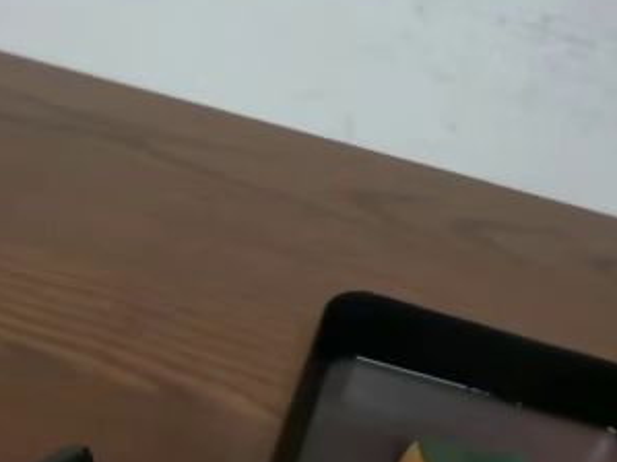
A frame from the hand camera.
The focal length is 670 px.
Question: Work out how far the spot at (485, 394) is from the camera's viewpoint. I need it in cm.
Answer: It's about 35.6 cm away.

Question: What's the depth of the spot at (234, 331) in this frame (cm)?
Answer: The camera is 37.0 cm from the spot at (234, 331).

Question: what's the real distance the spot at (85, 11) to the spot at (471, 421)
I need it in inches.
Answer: About 19.2 in apart.

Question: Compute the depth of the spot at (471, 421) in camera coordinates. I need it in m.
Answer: The spot at (471, 421) sits about 0.337 m away.

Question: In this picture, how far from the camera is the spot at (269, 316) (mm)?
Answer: It's about 386 mm away.

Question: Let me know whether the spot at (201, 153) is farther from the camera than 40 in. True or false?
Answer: false

